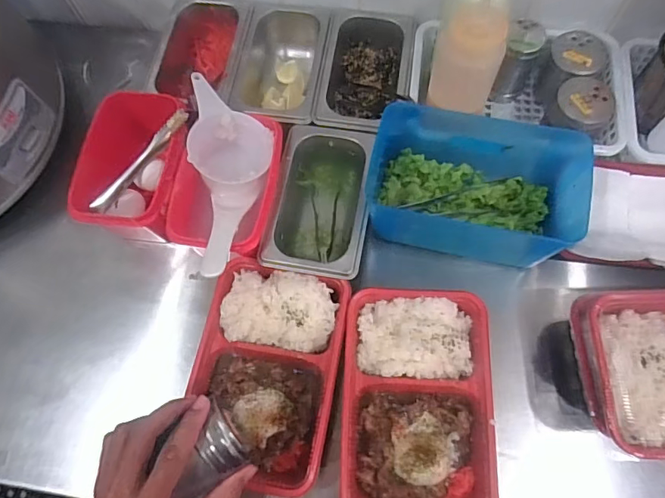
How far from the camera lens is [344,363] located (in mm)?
472

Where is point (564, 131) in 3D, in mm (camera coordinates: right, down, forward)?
(236, -119, 479)

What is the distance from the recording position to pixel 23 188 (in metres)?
0.573

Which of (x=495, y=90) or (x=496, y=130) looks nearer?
(x=496, y=130)

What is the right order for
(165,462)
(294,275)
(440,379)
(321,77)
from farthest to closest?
1. (321,77)
2. (294,275)
3. (440,379)
4. (165,462)

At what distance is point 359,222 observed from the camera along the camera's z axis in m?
0.506

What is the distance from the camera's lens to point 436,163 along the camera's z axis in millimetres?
562

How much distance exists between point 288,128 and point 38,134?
0.289 m

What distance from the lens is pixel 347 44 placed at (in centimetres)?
63.6

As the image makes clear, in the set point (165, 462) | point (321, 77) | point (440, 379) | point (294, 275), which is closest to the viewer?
point (165, 462)

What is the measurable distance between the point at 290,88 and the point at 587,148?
14.18 inches

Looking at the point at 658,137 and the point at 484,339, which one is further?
the point at 658,137

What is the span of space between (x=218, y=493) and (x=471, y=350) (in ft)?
0.894

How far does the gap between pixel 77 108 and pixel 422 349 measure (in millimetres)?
542

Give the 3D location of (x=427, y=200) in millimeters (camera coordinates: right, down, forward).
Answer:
(113, -57, 563)

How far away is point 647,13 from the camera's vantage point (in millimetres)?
565

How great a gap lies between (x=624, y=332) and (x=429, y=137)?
283mm

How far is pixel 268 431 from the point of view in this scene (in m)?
0.474

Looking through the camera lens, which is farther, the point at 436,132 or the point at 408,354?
the point at 436,132

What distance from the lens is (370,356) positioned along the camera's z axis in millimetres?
483

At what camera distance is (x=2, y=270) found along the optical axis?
0.573 meters

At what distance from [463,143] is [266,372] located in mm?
335

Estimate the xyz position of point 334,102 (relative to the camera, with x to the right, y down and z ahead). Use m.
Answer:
(0.003, -0.189, 0.615)
